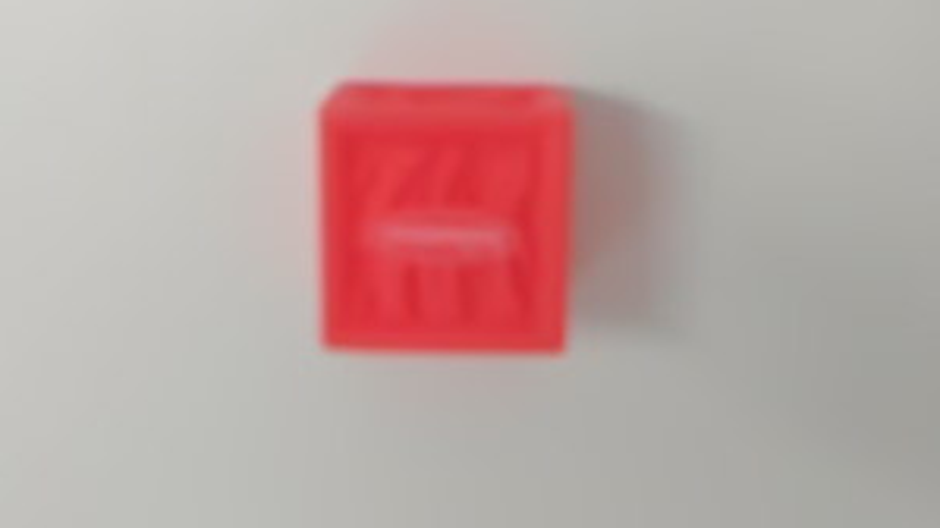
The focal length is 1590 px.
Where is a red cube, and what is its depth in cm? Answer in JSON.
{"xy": [444, 180], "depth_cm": 33.8}
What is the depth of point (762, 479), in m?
0.408
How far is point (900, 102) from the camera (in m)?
0.383
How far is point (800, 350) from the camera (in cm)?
39.9
